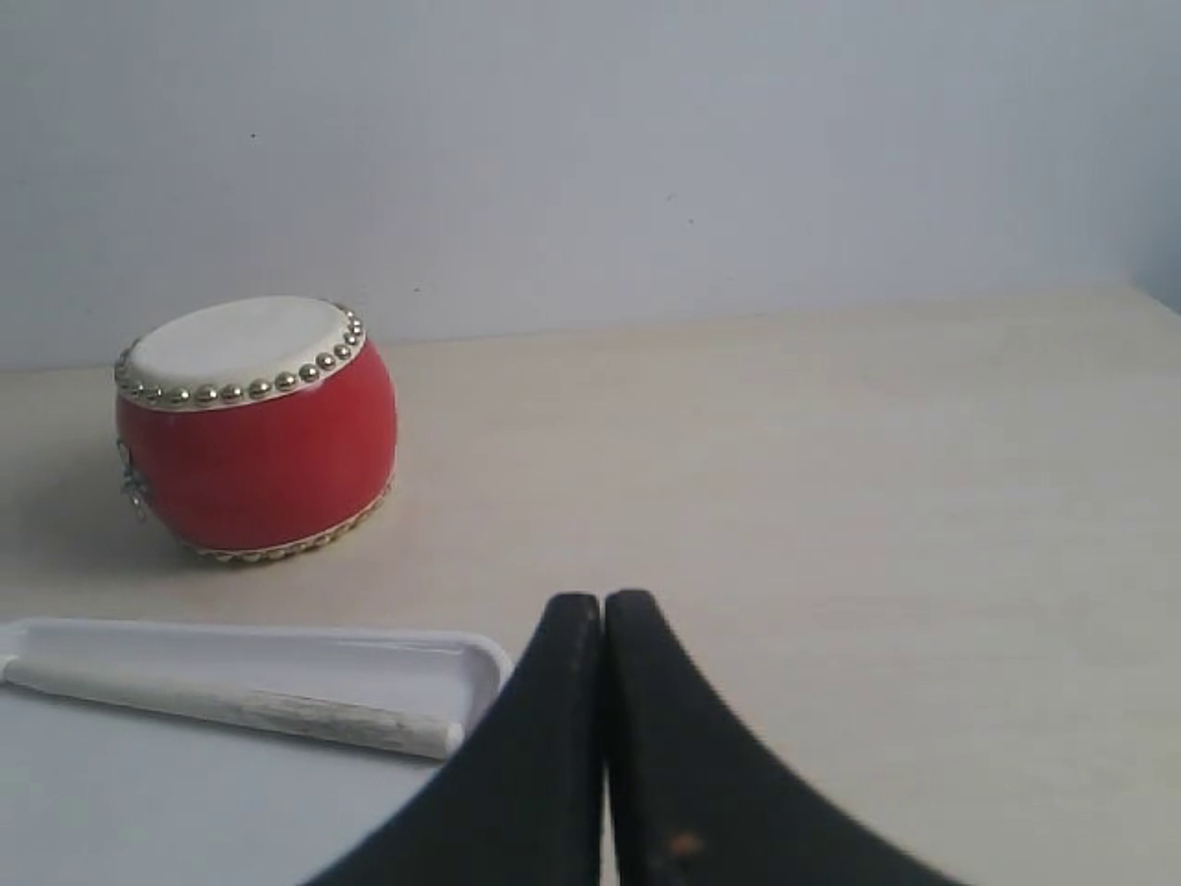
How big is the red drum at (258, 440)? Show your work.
Real size ≈ 13.7 cm
Opposite edges: (244, 302), (270, 557)
Size in the image = √((270 - 244)² + (557 - 302)²) = 256 px
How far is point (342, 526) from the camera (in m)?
0.47
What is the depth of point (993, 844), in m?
0.30
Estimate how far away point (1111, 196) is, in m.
0.66
